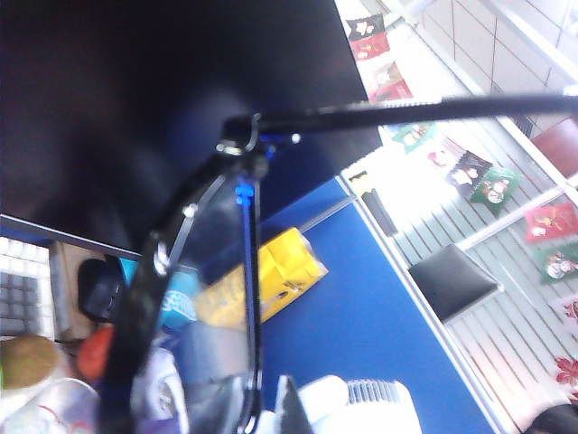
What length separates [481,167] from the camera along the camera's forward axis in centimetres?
197.6

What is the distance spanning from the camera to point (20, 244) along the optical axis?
53.8cm

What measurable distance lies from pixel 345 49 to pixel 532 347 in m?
1.709

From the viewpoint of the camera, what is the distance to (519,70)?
7.484ft

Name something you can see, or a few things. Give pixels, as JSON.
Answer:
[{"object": "glasses", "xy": [149, 271]}, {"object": "temples", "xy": [406, 110]}]

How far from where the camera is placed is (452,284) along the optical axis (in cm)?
90.5

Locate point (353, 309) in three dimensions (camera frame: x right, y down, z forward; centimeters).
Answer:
(11.6, 18.7, 83.8)

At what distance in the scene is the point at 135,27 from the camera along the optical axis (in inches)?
10.66

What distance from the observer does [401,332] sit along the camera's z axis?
0.786 meters

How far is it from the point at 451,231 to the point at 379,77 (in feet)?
3.511

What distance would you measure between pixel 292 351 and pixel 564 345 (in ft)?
4.334

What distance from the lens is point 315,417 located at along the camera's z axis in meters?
0.620

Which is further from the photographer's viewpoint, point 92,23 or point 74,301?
point 74,301

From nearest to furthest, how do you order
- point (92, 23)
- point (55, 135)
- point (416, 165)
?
point (92, 23) < point (55, 135) < point (416, 165)

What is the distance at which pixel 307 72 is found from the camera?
0.373 m

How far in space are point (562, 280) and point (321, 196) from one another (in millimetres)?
1351

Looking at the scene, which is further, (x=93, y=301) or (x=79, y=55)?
(x=93, y=301)

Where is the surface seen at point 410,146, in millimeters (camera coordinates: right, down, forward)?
(598, -374, 2159)
